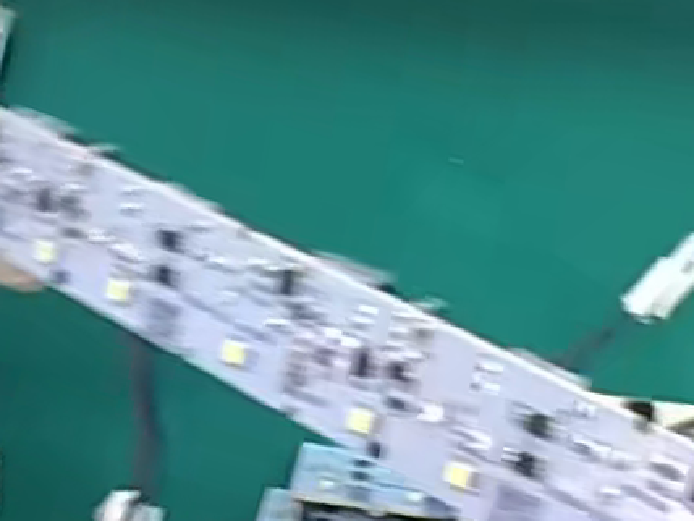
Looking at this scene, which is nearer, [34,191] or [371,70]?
[34,191]

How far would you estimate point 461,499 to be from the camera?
6.06 inches

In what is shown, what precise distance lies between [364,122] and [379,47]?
0.033 meters

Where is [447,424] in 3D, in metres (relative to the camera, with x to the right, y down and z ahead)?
(0.013, 0.022, 0.154)

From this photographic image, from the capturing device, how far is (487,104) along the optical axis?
53.3 centimetres

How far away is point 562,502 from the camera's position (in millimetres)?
146

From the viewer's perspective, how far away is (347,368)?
0.162m

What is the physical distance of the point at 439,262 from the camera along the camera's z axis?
1.692ft

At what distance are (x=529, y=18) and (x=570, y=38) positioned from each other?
0.021 meters

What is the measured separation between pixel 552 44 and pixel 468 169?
71 mm

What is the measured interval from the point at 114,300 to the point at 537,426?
2.95 inches

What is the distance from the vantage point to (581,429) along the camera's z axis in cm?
14.2

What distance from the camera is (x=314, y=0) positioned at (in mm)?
498

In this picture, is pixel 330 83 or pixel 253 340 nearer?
pixel 253 340

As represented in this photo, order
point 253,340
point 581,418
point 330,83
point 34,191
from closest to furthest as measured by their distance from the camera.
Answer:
point 581,418 < point 253,340 < point 34,191 < point 330,83

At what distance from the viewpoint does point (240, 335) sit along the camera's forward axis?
0.173 m

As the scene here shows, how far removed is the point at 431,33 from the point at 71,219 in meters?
0.356

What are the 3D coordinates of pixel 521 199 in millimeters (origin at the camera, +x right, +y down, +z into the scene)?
(79, -27, 531)

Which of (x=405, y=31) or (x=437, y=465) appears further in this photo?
(x=405, y=31)

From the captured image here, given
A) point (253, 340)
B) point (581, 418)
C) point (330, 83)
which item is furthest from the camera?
point (330, 83)

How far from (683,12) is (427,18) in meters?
0.123

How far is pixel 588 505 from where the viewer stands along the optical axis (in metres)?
0.143

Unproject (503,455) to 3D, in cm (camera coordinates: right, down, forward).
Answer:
(2.0, 2.5, 14.9)
